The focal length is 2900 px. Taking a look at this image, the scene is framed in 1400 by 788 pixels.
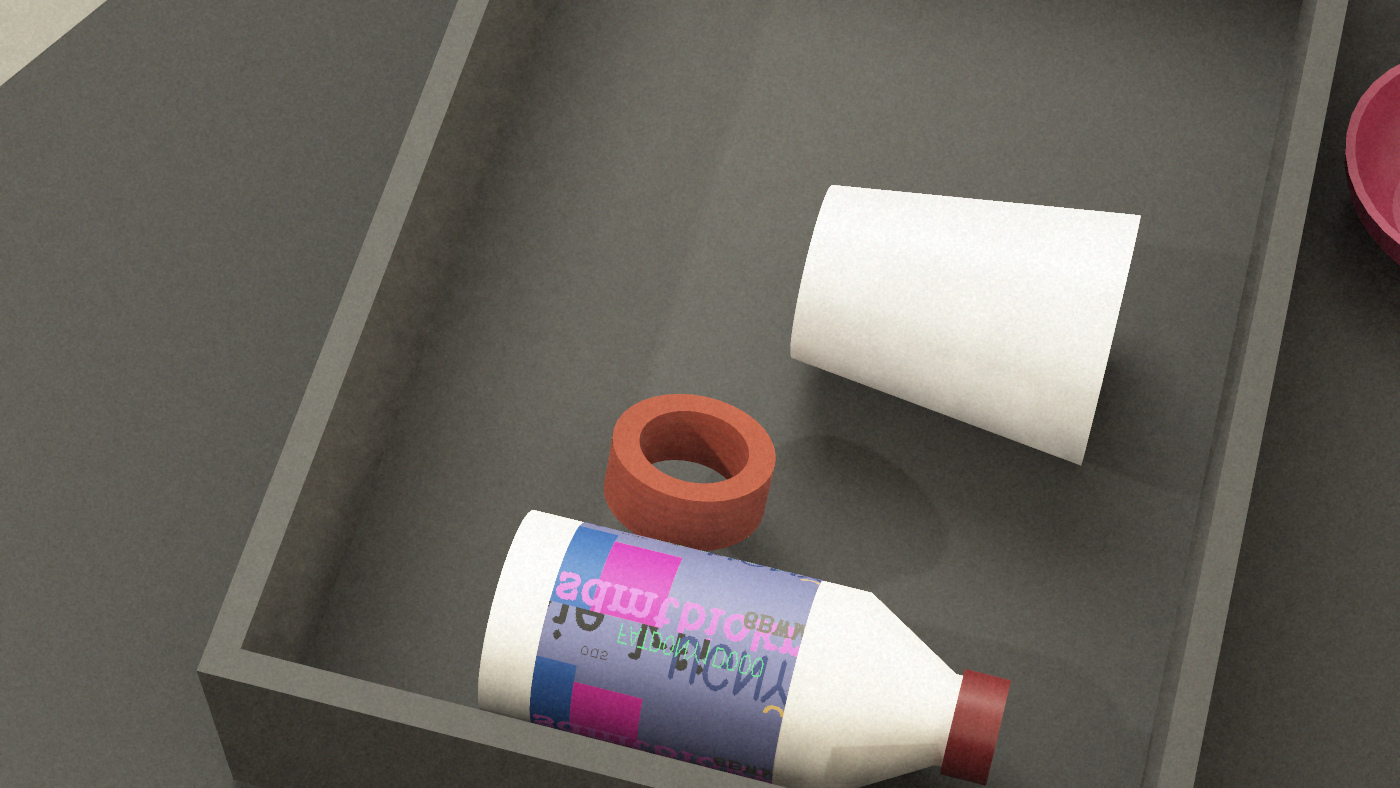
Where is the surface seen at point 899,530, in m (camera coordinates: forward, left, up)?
(0.869, -0.060, -0.041)

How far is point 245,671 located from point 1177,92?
37.5cm

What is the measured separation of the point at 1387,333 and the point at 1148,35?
13.1 cm

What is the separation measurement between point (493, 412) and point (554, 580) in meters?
0.107

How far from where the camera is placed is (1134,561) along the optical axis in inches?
34.05

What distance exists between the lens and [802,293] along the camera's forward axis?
845 mm

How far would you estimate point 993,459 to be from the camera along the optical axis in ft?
2.893

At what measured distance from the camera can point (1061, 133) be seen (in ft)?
3.091

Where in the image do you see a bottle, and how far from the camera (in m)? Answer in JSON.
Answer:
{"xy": [724, 663], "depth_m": 0.785}

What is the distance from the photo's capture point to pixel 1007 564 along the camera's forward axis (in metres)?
0.864

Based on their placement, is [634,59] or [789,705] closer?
[789,705]

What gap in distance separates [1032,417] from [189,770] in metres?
0.263

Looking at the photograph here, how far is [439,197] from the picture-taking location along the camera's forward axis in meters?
0.874

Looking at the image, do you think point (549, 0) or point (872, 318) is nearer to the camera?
point (872, 318)

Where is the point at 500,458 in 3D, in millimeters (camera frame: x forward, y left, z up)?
(880, 61, -20)

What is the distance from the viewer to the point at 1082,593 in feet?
2.820

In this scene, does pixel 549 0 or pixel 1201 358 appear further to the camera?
pixel 549 0

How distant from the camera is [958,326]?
0.833 meters
